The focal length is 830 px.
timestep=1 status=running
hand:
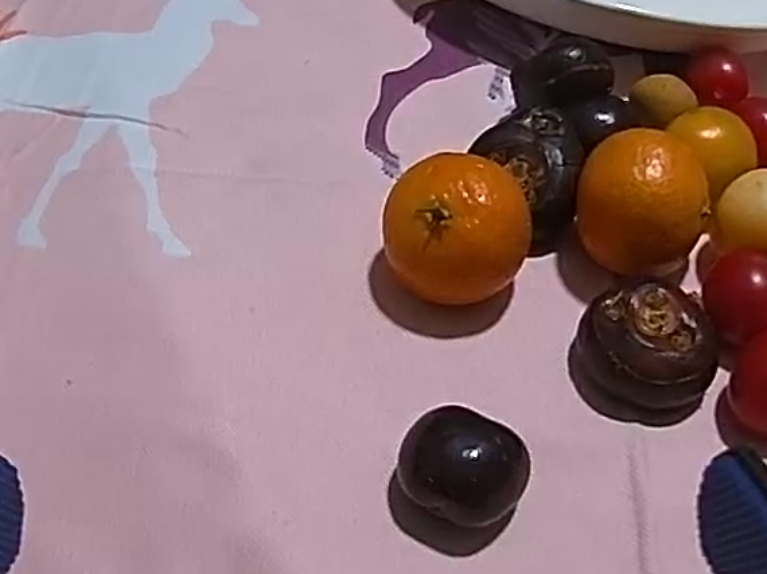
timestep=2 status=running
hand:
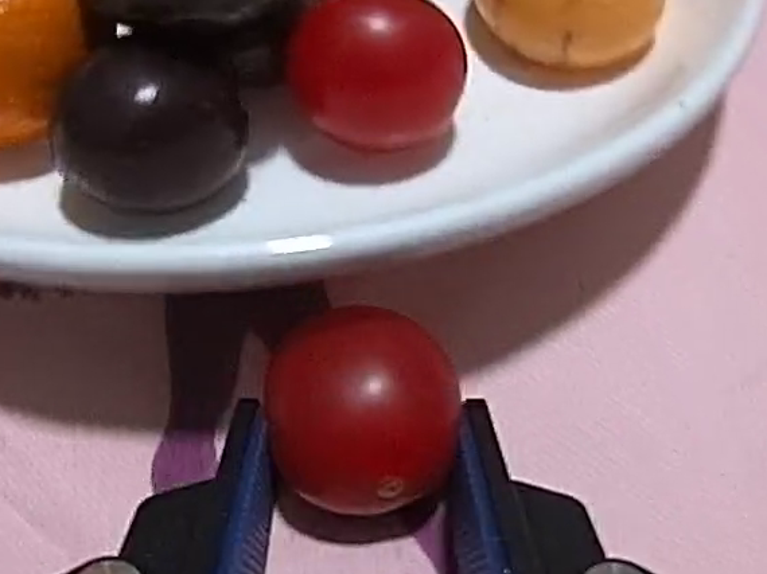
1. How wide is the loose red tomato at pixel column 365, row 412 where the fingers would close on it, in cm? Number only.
2.7
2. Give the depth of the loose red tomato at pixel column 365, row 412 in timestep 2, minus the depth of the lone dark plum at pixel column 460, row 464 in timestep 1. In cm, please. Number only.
-8.1
